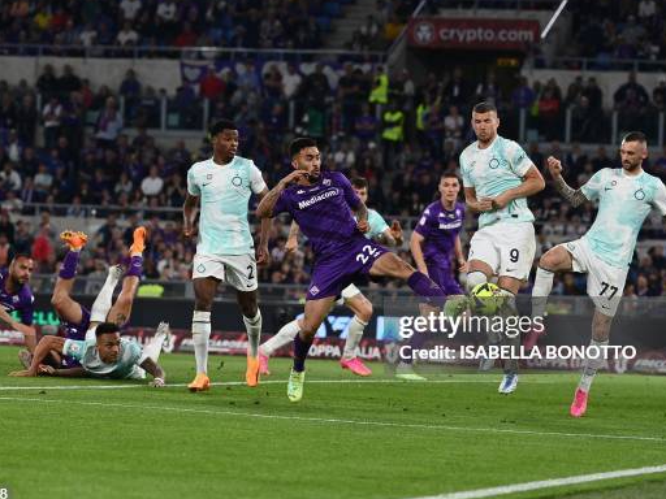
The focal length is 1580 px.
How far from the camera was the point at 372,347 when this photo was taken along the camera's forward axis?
28.8m

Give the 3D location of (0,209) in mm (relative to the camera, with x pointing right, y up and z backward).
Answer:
(-7852, 937, -37242)

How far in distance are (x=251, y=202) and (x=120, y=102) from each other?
7.02m

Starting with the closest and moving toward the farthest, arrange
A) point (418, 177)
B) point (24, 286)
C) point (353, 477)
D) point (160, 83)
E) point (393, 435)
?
point (353, 477) < point (393, 435) < point (24, 286) < point (418, 177) < point (160, 83)

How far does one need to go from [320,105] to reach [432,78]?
2.80 meters

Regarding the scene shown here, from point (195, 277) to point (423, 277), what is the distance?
3042mm

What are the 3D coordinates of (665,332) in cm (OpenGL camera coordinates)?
(563, -140, -2688)

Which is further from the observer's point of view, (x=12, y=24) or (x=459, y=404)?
(x=12, y=24)

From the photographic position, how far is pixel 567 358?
26.4 m

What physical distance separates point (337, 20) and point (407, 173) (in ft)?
28.4

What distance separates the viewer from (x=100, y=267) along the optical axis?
33.3 meters

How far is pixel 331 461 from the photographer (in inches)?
436

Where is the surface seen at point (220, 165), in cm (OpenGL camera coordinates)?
(-125, 93, -1759)

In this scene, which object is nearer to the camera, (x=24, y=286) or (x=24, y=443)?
(x=24, y=443)

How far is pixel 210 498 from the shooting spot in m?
9.37

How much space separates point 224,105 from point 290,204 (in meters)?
23.8

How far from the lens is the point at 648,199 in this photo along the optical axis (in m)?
16.3

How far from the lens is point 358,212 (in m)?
16.5

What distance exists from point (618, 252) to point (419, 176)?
19.4 meters

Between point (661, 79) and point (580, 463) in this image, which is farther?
point (661, 79)

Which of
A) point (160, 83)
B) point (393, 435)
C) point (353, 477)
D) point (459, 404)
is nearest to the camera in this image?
point (353, 477)

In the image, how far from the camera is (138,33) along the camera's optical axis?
4342 cm

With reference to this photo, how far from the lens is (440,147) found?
37.0m
